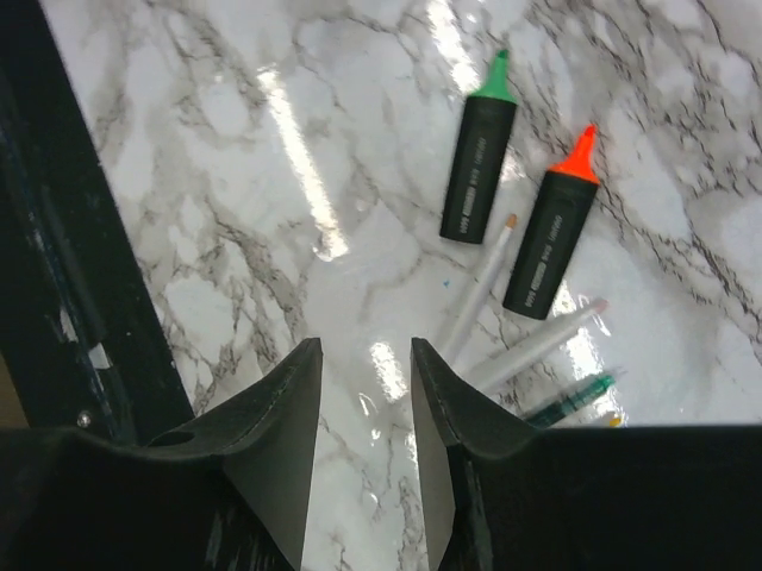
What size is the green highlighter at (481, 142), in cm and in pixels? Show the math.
True size ≈ 9.9 cm
Edge pixels: (458, 242), (503, 51)
Apparent size = √((503 - 458)² + (242 - 51)²) = 196 px
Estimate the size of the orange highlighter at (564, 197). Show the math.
True size ≈ 10.0 cm
Edge pixels: (525, 317), (589, 125)
Apparent size = √((589 - 525)² + (317 - 125)²) = 202 px
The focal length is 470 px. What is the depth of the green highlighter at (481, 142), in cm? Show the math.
Depth = focal length · true size / apparent size = 470 · 9.9 / 196 = 23.7 cm
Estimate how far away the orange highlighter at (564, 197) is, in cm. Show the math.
Depth = focal length · true size / apparent size = 470 · 10.0 / 202 = 23.3 cm
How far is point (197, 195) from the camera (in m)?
0.285
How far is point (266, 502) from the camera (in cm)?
8.1
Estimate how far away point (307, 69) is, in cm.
26.6
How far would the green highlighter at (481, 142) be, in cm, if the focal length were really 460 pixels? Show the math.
Depth = focal length · true size / apparent size = 460 · 9.9 / 196 = 23.2 cm
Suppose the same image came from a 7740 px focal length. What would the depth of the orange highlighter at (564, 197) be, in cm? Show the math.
Depth = focal length · true size / apparent size = 7740 · 10.0 / 202 = 383.2 cm
